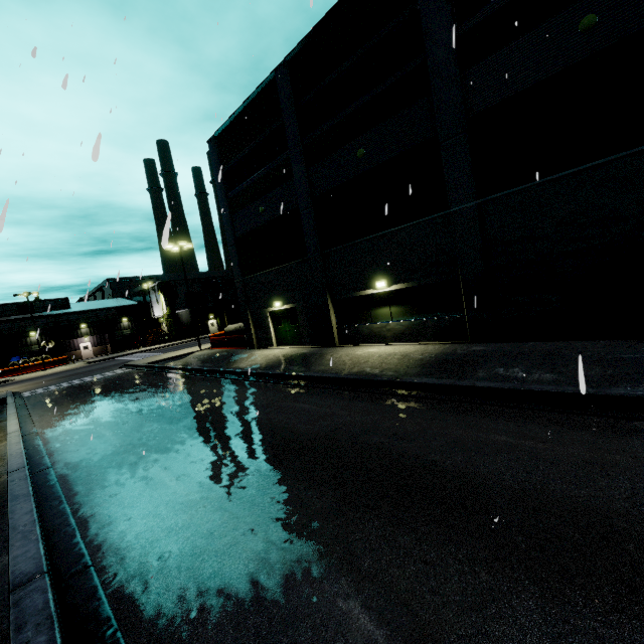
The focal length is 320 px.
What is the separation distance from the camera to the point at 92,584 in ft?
12.1

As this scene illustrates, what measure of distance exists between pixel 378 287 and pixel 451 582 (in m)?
12.9

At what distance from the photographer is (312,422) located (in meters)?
7.62

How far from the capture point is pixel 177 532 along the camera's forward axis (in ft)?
14.6

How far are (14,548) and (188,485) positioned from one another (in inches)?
88.0

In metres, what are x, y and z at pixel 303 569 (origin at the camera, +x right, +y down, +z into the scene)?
(-0.20, 2.66, 3.47)

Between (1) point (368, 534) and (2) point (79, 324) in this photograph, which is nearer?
(1) point (368, 534)

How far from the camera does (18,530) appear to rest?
4.69 m

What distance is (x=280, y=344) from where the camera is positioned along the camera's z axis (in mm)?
21672

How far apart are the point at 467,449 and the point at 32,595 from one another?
5.78 meters

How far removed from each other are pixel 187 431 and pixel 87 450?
267 cm

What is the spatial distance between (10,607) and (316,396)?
699 centimetres

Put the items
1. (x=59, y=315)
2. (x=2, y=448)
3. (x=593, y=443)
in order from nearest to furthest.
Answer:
1. (x=593, y=443)
2. (x=2, y=448)
3. (x=59, y=315)

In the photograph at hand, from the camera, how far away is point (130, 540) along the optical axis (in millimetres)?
4461

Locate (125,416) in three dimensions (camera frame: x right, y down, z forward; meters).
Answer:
(-6.94, 3.32, 11.37)

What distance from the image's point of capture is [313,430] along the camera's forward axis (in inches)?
281

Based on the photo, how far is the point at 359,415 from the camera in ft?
24.7

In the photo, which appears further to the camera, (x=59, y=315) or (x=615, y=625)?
(x=59, y=315)

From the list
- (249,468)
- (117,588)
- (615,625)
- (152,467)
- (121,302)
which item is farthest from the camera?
(121,302)

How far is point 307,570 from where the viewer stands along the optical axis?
3443mm

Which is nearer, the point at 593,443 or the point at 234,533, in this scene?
the point at 234,533

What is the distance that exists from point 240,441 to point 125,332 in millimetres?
58421

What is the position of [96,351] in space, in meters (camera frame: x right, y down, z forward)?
(-38.10, 5.01, 54.31)
